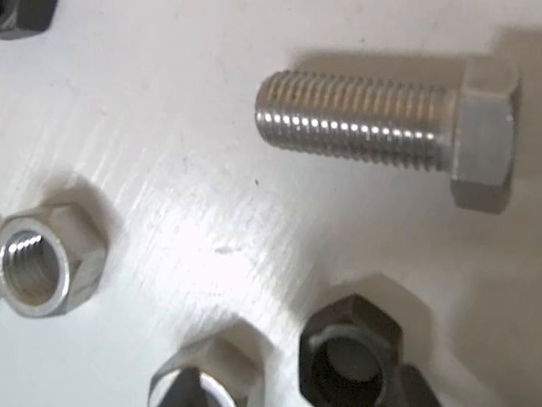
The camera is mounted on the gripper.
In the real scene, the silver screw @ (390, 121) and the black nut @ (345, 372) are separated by 5.7 cm, point to point.
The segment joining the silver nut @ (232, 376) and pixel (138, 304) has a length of 3.1 cm.
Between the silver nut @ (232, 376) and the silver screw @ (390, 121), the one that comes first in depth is the silver screw.
